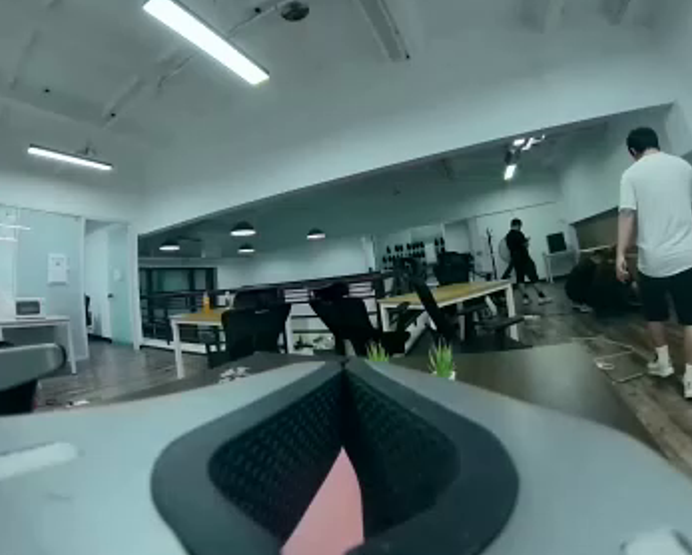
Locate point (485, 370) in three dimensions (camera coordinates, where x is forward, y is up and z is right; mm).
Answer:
(751, -252, 360)

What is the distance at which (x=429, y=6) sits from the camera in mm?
2077

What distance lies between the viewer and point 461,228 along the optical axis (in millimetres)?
4677

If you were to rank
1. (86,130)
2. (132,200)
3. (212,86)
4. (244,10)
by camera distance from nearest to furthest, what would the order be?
(244,10), (212,86), (86,130), (132,200)

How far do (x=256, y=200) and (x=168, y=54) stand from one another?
2.080m

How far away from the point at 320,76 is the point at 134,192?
4004 mm

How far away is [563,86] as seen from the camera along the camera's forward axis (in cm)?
211.1

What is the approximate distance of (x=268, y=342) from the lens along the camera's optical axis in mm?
2257

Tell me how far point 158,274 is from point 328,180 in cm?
460.2

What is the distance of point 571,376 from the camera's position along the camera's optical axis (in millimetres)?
572

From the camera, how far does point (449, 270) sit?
378.3 centimetres

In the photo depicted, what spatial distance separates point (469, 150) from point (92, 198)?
5642 mm

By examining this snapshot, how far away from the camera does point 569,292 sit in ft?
11.993

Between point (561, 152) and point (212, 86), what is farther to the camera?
point (561, 152)

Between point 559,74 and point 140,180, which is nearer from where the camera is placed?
point 559,74

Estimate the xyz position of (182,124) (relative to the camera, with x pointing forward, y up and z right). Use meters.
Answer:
(3.915, 2.302, -2.611)

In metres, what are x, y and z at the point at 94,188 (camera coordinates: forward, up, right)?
(3.955, 1.284, -4.226)

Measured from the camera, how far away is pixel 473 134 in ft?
8.338

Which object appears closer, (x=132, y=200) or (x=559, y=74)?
(x=559, y=74)

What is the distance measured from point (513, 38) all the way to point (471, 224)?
2.869 m

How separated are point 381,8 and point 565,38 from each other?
1956mm

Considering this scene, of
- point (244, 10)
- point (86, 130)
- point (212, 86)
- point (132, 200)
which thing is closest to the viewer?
point (244, 10)

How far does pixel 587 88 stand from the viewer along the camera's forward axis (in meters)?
2.015
